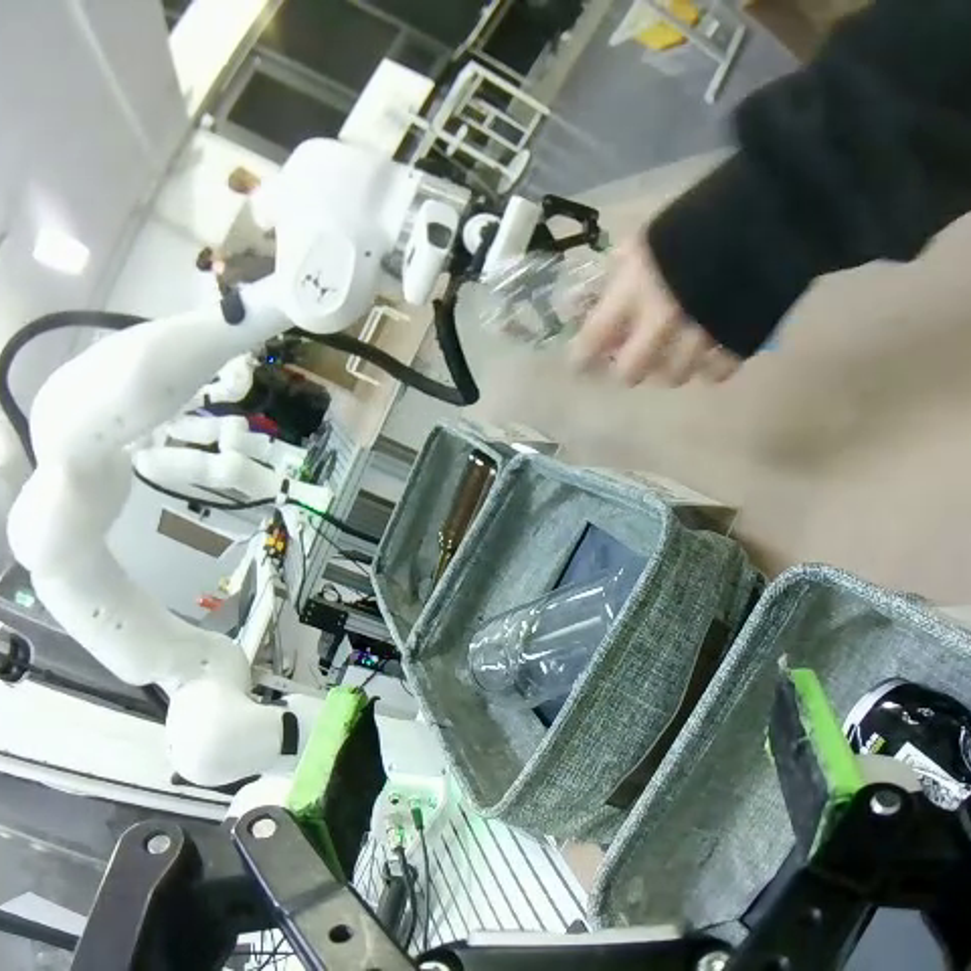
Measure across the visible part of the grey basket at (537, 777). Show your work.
Actual size ≈ 22.6 cm
Opposite edges: (470, 800), (652, 494)
Apparent size = √((652 - 470)² + (800 - 494)²) = 356 px
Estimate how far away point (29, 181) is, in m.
2.806
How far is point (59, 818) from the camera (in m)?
2.930
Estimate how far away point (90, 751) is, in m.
3.348
